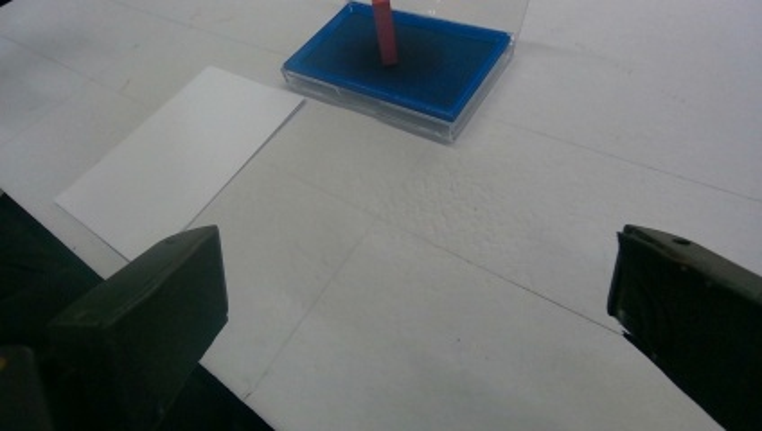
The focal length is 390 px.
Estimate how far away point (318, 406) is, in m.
0.17
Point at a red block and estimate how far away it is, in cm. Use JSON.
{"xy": [387, 22], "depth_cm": 22.9}
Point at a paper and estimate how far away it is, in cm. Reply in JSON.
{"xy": [144, 193], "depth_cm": 25.0}
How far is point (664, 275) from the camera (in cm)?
7.5
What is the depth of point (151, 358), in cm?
6.5
